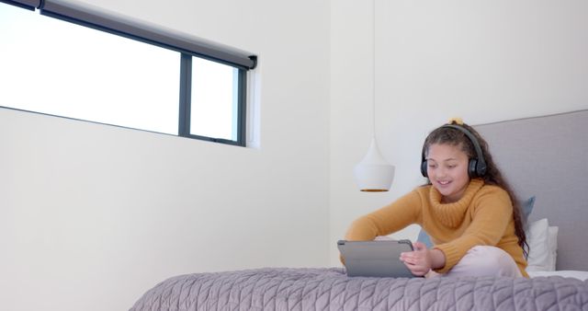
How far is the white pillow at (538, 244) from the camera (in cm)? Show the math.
Opposite edges: (539, 219), (541, 271)
Real size ~ 22.2 cm
Size in the image = sqrt((541 - 539)**2 + (271 - 219)**2) = 52 px
Focal length ~ 650 px
Distance = focal length * real size / size in the image = 650 * 22.2 / 52 = 277.5 cm
